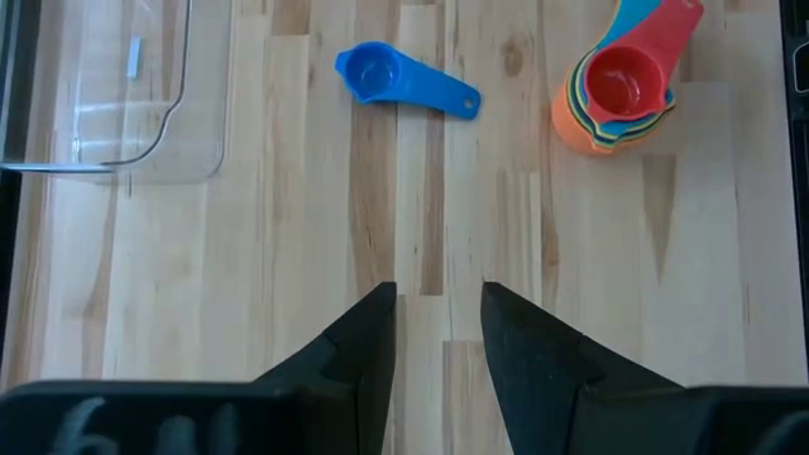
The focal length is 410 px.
Range to the red measuring cup @ 630,68? Measure in millimeters. Format: JSON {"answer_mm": 327}
How do I reposition the tool tip sideways and up or down so it's aimed at the red measuring cup @ 630,68? Measure in millimeters. Format: JSON Use signs: + is right and down. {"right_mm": 168, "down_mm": -67}
